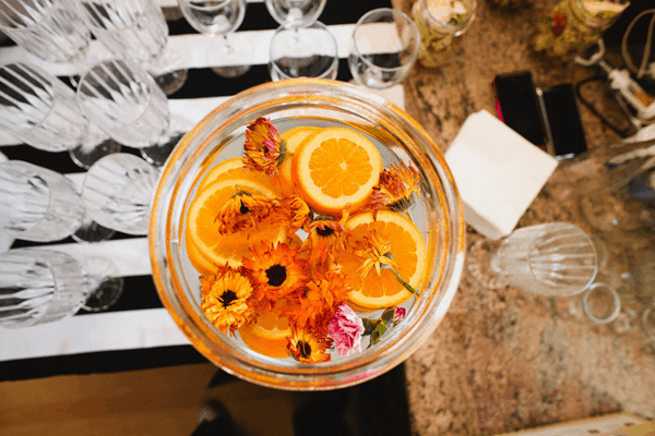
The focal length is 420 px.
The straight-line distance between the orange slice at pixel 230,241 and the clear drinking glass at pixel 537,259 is 34.8 cm.
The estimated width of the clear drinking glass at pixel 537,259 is 7.8 cm.
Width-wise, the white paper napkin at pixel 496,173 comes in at 11.7 cm.
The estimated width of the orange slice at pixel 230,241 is 7.0 cm.
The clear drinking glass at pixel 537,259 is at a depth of 46.7 cm.
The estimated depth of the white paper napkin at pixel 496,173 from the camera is 47.2 cm.
